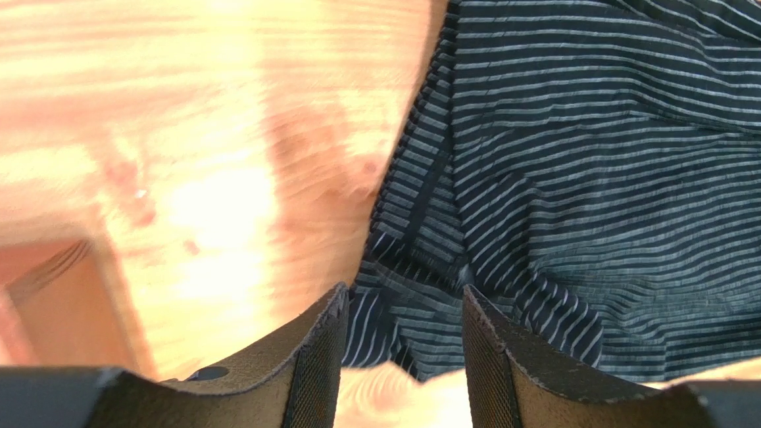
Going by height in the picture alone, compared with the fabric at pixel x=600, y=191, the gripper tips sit lower.
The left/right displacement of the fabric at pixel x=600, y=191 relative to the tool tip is 83 mm to the right.
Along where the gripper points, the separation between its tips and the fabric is 52 mm.
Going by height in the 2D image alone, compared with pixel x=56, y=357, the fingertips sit higher.
